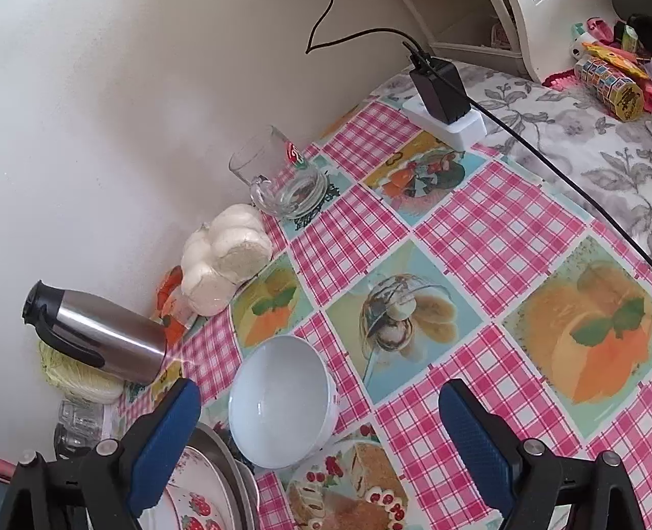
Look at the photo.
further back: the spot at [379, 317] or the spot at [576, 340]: The spot at [379, 317]
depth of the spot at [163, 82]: 403 millimetres
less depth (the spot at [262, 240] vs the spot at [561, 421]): The spot at [561, 421]
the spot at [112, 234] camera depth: 510 millimetres
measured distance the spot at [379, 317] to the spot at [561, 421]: 184 millimetres
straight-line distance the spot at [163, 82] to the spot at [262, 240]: 330 millimetres
